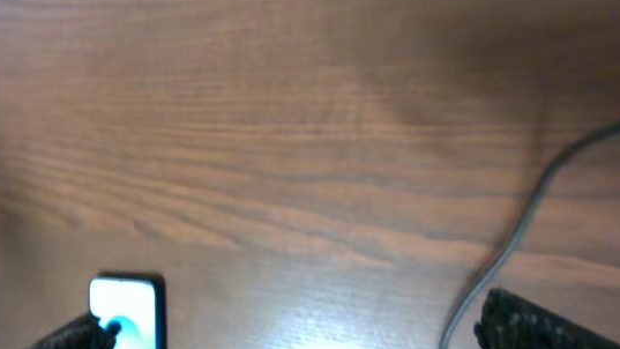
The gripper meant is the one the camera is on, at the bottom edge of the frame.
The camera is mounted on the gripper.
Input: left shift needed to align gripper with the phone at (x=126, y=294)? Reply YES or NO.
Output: YES
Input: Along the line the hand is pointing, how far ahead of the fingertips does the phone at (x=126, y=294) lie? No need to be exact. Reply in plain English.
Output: About 0.17 m.
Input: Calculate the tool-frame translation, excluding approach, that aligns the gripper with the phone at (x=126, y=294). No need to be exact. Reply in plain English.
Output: Move the gripper 0.12 m left and 0.12 m down.
